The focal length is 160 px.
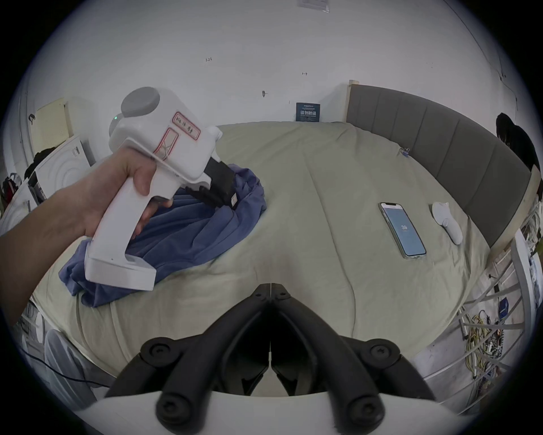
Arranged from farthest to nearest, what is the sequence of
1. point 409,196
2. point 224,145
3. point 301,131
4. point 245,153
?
point 301,131 → point 224,145 → point 245,153 → point 409,196

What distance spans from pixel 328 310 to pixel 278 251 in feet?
0.364

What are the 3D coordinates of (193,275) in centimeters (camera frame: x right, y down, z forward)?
(-11.4, 8.3, 20.5)

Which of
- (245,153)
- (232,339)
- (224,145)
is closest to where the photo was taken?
(232,339)

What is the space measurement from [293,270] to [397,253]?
196 millimetres

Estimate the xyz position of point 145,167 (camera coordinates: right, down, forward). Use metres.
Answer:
(-0.108, -0.043, 0.105)

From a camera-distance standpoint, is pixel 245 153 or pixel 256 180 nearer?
pixel 256 180

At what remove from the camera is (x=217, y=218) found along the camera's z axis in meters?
0.233

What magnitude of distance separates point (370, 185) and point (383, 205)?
2.97 inches

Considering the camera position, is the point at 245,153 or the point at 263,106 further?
the point at 263,106

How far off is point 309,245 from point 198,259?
17.1 centimetres

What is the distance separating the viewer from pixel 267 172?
0.390m

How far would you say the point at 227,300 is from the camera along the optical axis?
0.602ft

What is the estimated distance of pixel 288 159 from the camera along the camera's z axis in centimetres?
44.4

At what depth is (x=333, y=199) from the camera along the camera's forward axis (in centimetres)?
32.3

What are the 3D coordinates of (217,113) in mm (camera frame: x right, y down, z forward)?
(-368, -703, 894)

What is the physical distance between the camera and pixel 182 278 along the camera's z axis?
0.200 meters

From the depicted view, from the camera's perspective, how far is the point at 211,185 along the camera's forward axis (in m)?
0.200

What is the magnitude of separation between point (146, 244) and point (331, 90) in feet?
4.298

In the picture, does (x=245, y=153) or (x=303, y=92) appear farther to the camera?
(x=303, y=92)

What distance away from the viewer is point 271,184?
0.356 meters

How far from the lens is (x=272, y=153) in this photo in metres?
0.471

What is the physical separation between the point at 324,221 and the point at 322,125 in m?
0.766
